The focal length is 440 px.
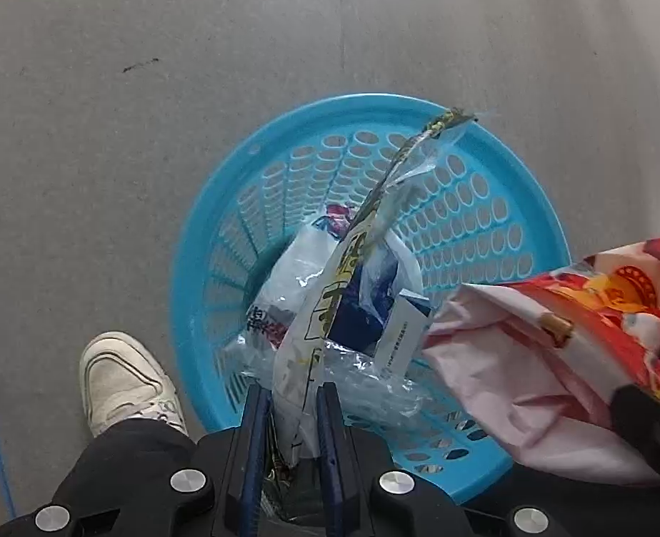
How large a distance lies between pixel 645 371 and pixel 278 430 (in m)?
0.119

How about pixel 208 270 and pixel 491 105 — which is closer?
pixel 208 270

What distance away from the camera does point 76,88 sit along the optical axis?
45.2cm

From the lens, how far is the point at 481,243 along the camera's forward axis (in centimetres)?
34.3

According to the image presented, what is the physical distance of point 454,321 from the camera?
178mm

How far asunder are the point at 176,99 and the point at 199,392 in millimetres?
385

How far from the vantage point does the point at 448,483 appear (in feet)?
0.856

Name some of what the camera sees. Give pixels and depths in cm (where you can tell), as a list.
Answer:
- grey floor (106, 107): 45.8 cm
- black trouser leg (127, 465)
- blue plastic basket (213, 222): 24.2 cm
- white sneaker (127, 382): 39.3 cm

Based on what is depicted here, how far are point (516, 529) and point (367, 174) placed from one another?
1.023 ft

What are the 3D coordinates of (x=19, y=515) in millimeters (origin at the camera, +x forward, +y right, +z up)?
(390, -391, -313)

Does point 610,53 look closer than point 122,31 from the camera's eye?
No

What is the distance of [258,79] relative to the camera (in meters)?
0.497

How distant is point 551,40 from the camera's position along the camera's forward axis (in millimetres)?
596

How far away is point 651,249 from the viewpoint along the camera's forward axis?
174 mm

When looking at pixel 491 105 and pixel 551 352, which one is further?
pixel 491 105

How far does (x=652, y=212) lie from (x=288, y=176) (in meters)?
0.669

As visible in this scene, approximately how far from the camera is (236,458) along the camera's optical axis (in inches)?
3.24

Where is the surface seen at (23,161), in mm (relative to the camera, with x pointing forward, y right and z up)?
(433, -370, 138)
